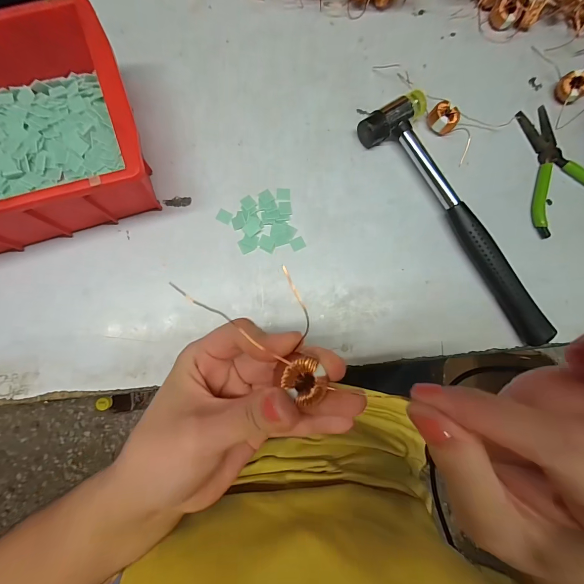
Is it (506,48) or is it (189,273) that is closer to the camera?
(189,273)

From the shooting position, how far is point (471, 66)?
11.31 inches

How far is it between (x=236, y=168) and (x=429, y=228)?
17.5cm

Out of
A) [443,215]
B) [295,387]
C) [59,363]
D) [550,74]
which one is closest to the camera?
[295,387]

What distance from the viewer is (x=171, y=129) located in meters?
0.25

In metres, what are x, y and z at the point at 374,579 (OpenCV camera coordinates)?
(0.050, 0.173, 0.179)

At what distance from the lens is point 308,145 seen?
264mm

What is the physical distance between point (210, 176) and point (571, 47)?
1.230ft

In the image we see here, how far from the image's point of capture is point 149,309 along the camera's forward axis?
237mm

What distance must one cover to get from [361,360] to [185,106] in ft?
0.86

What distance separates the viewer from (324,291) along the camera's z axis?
25.0 cm

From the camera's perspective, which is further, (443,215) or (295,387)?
(443,215)

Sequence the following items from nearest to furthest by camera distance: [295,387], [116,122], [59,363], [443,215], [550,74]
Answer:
1. [295,387]
2. [116,122]
3. [59,363]
4. [443,215]
5. [550,74]

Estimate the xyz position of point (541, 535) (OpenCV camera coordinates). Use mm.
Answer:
(91, 88, 108)

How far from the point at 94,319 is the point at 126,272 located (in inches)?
1.70

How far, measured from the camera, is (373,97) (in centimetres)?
27.6

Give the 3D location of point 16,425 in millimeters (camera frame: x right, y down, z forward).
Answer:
(-797, 386, 862)

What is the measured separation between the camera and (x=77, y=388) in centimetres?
22.6

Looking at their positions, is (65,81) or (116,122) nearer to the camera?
(116,122)

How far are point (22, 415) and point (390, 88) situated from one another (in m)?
1.19

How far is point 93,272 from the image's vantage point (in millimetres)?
235

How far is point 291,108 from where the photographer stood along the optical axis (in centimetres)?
26.5

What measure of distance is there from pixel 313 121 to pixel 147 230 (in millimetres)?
174
